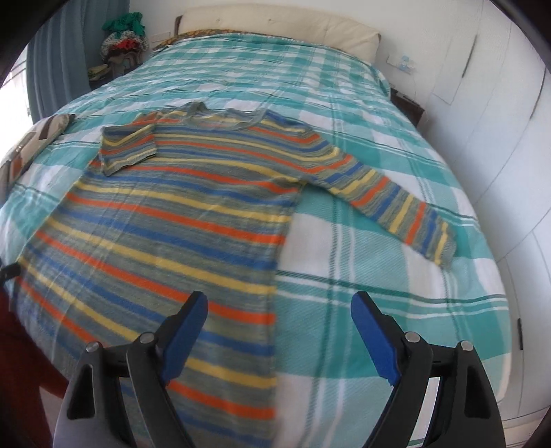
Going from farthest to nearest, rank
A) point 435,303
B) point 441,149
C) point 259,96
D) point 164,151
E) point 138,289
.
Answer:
point 441,149
point 259,96
point 164,151
point 435,303
point 138,289

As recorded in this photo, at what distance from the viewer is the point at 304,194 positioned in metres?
0.27

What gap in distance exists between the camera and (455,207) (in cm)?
29.6

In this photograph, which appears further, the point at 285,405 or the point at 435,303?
the point at 435,303

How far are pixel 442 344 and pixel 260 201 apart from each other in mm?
269

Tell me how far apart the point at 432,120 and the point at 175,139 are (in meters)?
1.90

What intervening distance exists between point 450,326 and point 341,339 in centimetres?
14.5

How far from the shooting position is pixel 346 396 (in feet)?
0.43

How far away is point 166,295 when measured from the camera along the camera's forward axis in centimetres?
16.4

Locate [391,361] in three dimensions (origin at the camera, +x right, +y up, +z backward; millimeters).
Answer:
(42, -46, -61)

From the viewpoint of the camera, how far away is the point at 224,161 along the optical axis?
268 mm

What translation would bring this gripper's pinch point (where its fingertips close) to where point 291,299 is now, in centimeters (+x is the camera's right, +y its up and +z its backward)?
(1.1, -2.0, -5.5)

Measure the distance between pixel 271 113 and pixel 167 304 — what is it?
1.255 ft

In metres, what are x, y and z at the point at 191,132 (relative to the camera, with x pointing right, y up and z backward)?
(-0.156, 0.188, -0.328)

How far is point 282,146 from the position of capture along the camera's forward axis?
1.066ft

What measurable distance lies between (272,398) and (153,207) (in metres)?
0.23

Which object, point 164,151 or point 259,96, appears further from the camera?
point 259,96

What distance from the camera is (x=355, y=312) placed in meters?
0.10

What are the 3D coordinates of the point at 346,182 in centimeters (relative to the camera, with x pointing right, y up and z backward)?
(9.8, 7.8, -29.1)

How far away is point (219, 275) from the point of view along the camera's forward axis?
0.610ft

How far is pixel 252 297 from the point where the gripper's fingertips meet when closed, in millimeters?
56

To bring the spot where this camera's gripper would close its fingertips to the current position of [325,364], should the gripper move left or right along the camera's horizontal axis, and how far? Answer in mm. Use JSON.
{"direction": "right", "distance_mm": 38}

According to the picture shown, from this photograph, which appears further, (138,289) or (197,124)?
(197,124)

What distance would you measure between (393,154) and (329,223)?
0.916 feet

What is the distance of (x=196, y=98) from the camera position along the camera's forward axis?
449 mm

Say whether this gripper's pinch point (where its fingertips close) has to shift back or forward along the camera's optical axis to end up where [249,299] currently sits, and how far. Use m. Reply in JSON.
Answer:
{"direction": "forward", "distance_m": 0.046}

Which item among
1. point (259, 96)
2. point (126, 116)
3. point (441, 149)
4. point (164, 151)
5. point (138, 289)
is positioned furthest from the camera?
point (441, 149)
